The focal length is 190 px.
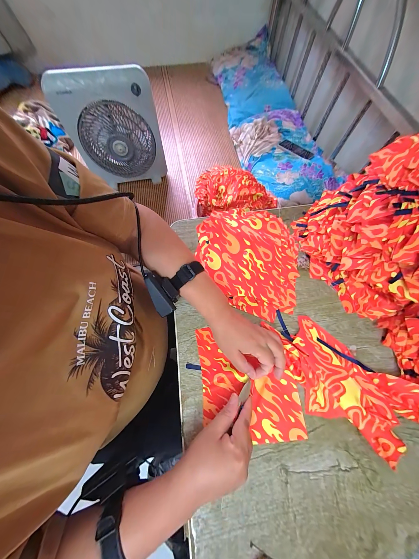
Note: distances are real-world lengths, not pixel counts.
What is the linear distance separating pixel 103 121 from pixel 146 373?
32.78 inches

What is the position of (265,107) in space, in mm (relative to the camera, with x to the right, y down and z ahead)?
(312, -958, 1032)

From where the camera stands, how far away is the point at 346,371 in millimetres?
298

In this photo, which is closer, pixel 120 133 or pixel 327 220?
pixel 327 220

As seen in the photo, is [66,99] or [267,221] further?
[66,99]

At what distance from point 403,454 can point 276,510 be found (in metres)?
0.199

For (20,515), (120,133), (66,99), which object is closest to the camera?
(20,515)

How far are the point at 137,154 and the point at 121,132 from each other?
3.40 inches

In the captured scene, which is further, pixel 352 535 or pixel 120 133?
pixel 120 133

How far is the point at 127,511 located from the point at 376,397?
1.174 ft

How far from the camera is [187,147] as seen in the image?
3.253ft

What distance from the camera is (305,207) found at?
438 millimetres

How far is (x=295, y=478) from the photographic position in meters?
0.260

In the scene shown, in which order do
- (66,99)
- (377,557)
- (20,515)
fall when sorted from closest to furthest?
1. (20,515)
2. (377,557)
3. (66,99)

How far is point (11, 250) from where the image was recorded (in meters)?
0.149

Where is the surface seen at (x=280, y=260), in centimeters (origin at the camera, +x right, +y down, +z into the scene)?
(14.4, -3.9, 37.4)

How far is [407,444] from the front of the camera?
0.273 meters

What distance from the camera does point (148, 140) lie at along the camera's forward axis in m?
0.749

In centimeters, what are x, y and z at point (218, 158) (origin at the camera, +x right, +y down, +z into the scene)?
(4.7, -64.0, 98.2)

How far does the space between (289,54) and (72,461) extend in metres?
1.820

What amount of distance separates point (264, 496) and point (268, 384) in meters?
0.137

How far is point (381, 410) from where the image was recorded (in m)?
0.270

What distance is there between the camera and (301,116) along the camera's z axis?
1.049 metres
